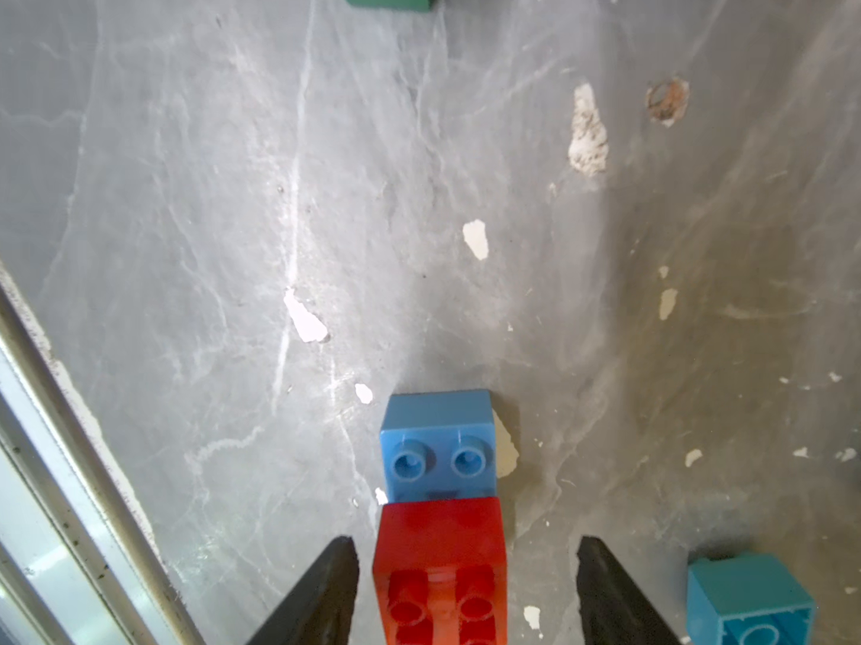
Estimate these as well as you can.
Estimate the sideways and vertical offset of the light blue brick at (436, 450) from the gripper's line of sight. Roughly 0.7 centimeters to the left and 1.1 centimeters up.
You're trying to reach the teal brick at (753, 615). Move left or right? Should be right.
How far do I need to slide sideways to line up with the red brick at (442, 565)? 0.5 centimeters to the left or so.
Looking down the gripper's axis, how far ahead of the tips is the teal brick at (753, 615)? About 1.8 centimeters, forward only.
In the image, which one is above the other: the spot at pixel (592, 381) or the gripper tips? The spot at pixel (592, 381) appears above the gripper tips in the image.
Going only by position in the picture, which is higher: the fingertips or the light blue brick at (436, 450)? In the picture, the light blue brick at (436, 450) appears higher than the fingertips.
